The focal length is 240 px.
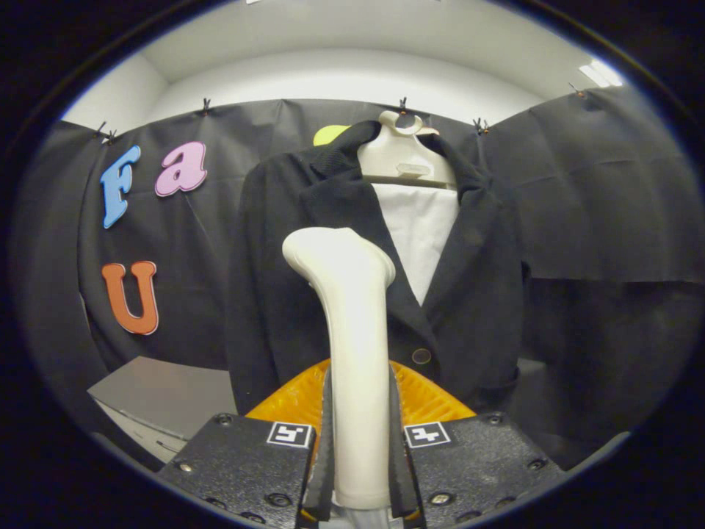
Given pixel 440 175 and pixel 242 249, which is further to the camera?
pixel 440 175

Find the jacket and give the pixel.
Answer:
(299,294)

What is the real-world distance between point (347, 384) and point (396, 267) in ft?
0.500

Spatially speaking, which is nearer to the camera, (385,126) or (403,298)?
(403,298)

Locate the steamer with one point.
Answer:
(358, 353)

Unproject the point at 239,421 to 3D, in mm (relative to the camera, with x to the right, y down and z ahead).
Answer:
(-41, 63, 58)

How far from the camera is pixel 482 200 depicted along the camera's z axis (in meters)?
0.252

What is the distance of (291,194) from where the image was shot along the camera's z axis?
23.8 centimetres

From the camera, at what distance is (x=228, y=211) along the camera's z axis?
2.081ft

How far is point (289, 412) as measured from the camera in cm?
7.6

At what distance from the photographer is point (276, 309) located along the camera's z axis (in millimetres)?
216

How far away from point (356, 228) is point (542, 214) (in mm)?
753

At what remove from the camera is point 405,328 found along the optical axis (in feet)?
0.720

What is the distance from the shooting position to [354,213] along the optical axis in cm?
23.1

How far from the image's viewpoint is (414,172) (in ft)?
0.878

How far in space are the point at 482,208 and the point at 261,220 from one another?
25.6 centimetres

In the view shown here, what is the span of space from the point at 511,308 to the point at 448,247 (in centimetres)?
13.7

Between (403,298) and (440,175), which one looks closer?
(403,298)

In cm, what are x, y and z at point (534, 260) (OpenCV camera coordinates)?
(62.7, -1.9, 63.6)
